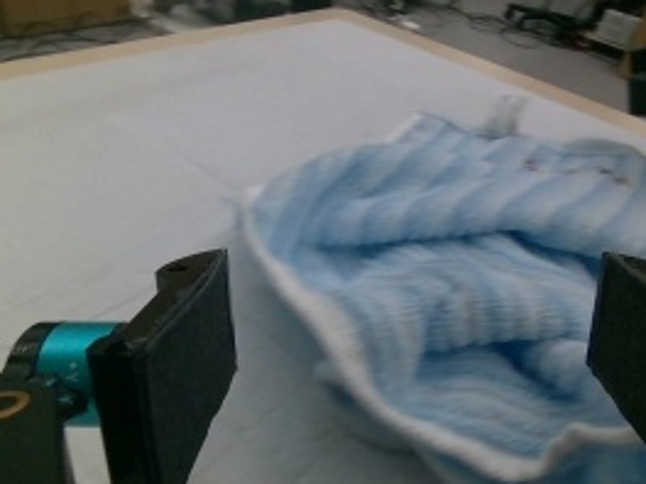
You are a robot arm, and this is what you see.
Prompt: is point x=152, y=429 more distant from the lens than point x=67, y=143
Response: Nope

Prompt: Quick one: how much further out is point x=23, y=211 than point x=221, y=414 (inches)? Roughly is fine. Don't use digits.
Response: Three inches

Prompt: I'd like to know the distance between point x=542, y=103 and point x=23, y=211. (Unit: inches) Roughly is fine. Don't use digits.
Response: Sixteen inches

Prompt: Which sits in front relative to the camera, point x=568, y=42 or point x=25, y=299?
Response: Point x=25, y=299

